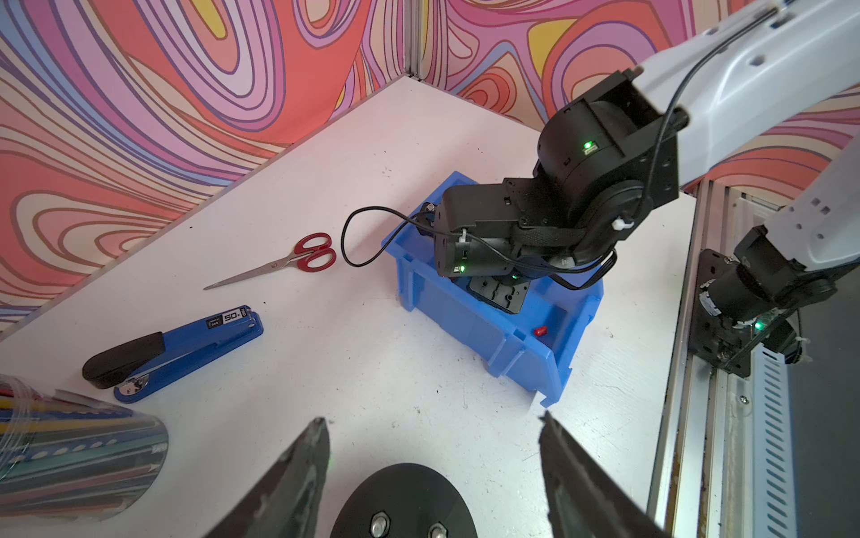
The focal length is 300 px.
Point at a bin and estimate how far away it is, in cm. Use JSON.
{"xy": [465, 320], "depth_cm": 33.9}
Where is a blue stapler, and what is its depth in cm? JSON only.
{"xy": [173, 349], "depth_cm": 32.4}
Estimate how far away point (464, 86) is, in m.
0.793
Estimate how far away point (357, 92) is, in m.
0.715
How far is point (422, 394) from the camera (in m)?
0.357
